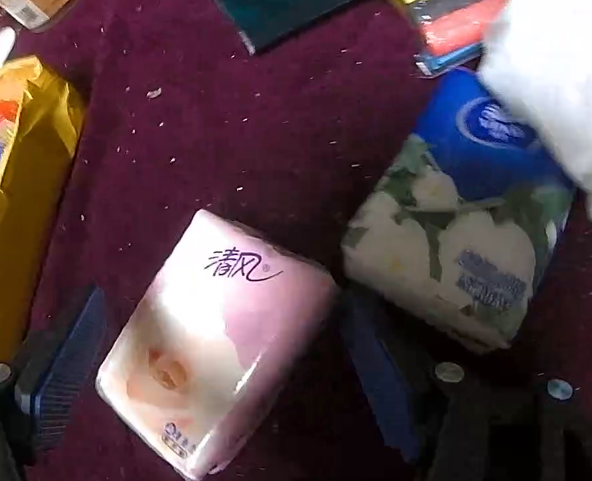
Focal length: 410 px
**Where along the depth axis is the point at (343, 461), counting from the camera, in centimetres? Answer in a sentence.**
Seen from the camera, the point at (343, 461) lies at a depth of 11.5 cm.

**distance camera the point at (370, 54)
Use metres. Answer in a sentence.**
Relative to the camera, the point at (370, 54) sits at a depth of 0.152 m.

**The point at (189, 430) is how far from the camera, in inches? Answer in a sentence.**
The estimated depth of the point at (189, 430) from the camera is 4.2 in.

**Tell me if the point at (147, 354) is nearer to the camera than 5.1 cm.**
nope

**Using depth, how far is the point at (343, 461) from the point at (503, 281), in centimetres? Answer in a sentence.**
As the crow flies, the point at (343, 461) to the point at (503, 281) is 7.1 cm.

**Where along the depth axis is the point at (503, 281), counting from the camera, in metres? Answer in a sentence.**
The point at (503, 281) sits 0.095 m from the camera.

